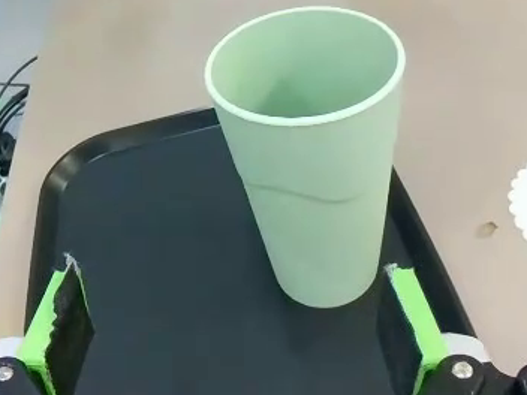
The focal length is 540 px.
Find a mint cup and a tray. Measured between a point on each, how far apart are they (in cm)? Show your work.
Mint cup: at (304, 80), depth ≈ 27.8 cm
Tray: at (208, 364), depth ≈ 29.4 cm
Difference across the image ≈ 16.8 cm
Depth difference = 29.4 - 27.8 = 1.6 cm
Straight-line distance = √(difference across the image² + depth difference²) = √(16.8² + 1.6²) = 16.9 cm
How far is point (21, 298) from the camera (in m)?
0.352
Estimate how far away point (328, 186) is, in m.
0.225
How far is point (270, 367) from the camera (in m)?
0.285
